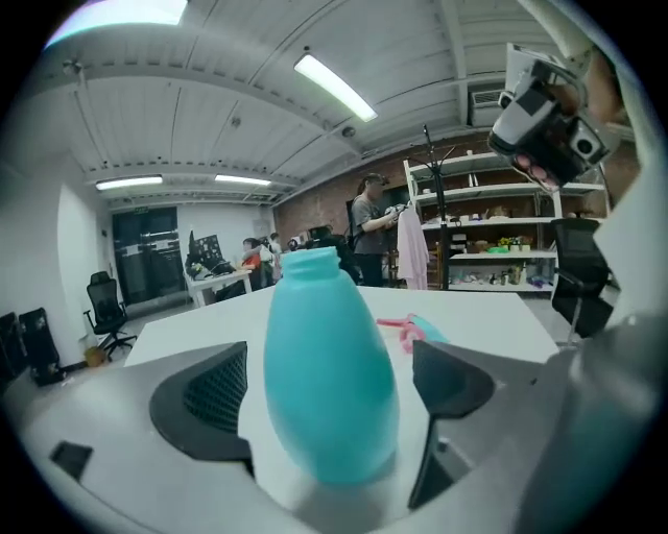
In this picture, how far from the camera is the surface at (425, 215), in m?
about 2.364 meters
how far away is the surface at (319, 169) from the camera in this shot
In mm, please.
about 3694 millimeters
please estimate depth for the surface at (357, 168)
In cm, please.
about 312.3 centimeters
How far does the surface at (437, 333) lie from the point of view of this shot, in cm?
about 17.6 centimeters
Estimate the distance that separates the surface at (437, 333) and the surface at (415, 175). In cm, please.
about 268.4 centimeters
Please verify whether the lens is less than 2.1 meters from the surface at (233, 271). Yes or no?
yes
